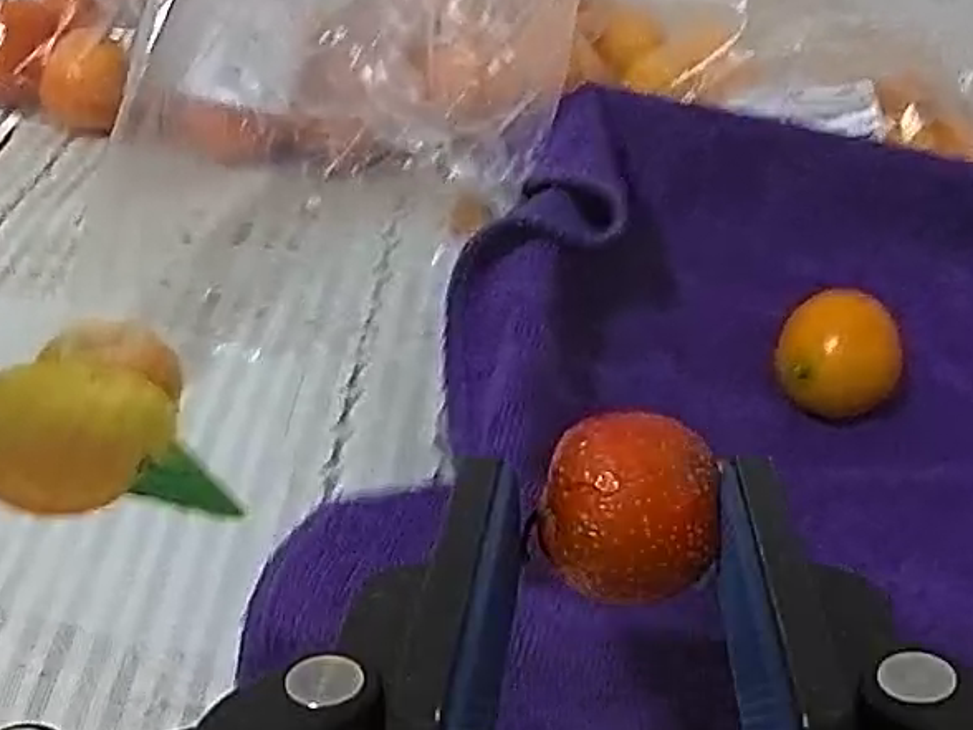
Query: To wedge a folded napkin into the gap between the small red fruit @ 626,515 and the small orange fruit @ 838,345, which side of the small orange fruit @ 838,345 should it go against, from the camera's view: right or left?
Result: Left.
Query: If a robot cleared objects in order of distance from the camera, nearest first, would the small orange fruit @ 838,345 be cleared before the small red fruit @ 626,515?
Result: No.
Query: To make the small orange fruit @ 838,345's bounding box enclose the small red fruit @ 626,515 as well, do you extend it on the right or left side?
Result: Left.
